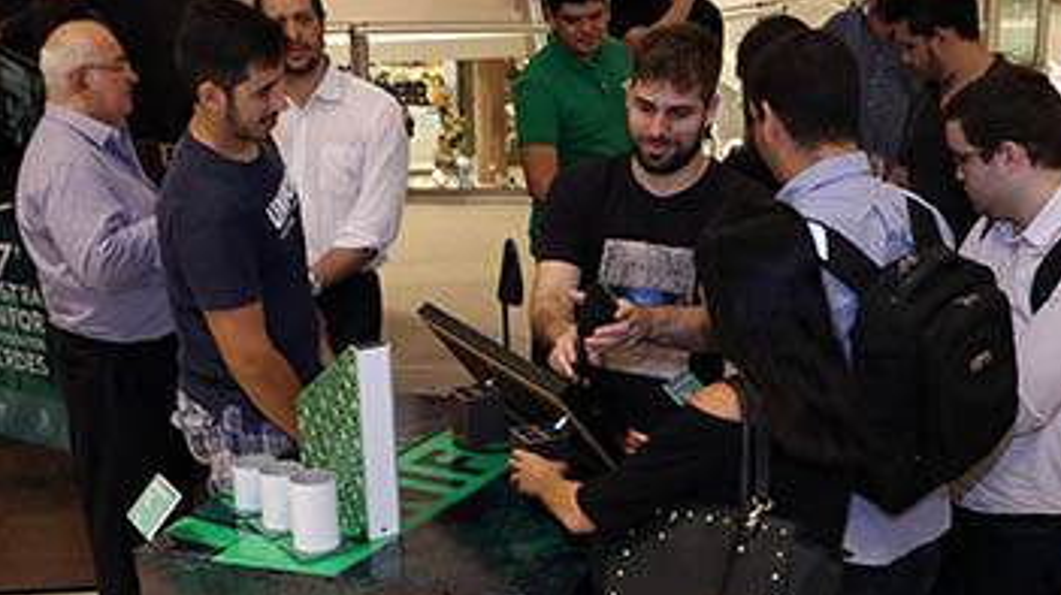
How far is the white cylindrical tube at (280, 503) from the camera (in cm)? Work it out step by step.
Edges: (281, 459), (270, 534)
True span ≈ 11.9 cm
Span in pixels = sqrt((281 - 270)^2 + (534 - 459)^2) = 76 px
Focal length ≈ 1630 px
Depth = focal length * true span / span in pixels = 1630 * 11.9 / 76 = 255.2 cm
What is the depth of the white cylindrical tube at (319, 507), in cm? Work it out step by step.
Edges: (309, 468), (316, 557)
True span ≈ 13.6 cm
Span in pixels = sqrt((316 - 309)^2 + (557 - 468)^2) = 89 px
Depth = focal length * true span / span in pixels = 1630 * 13.6 / 89 = 249.1 cm
